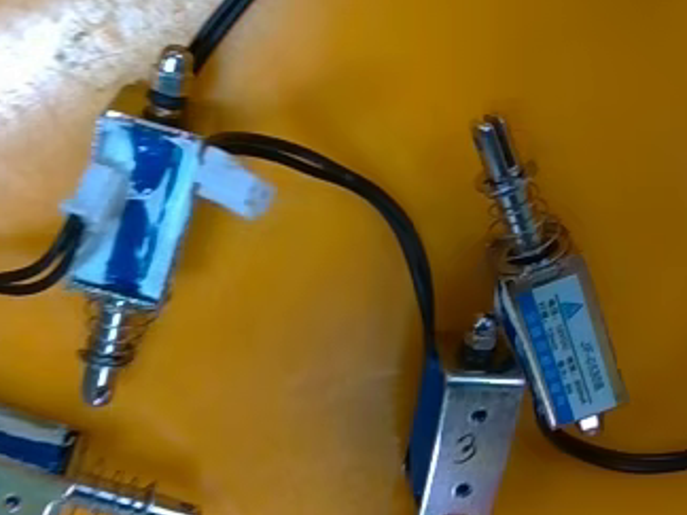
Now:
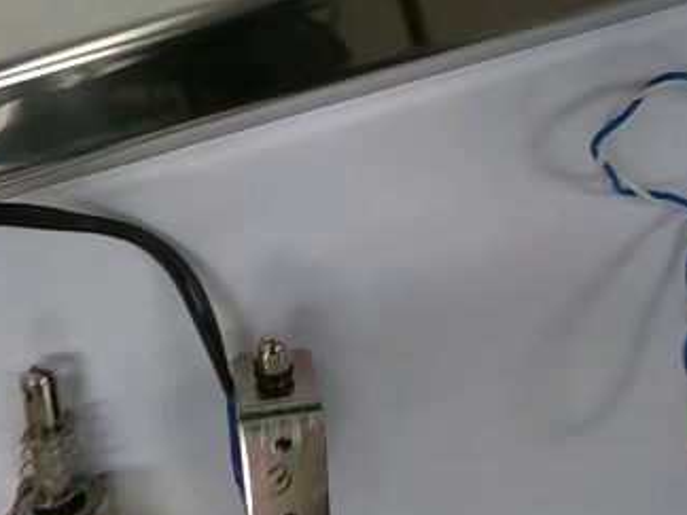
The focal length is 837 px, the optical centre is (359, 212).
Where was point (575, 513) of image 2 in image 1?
out of view
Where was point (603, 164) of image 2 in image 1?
out of view
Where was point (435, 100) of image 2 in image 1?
out of view
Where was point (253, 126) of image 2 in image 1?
out of view
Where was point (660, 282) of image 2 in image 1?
out of view
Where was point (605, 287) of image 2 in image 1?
out of view
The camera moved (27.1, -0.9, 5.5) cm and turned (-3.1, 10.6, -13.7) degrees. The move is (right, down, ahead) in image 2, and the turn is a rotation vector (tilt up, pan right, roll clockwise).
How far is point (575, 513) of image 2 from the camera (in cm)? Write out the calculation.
Match in image 1: out of view, so can't triangulate
Depth ≈ 16.1 cm
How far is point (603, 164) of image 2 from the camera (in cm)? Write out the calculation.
Match in image 1: out of view, so can't triangulate
Depth ≈ 13.3 cm
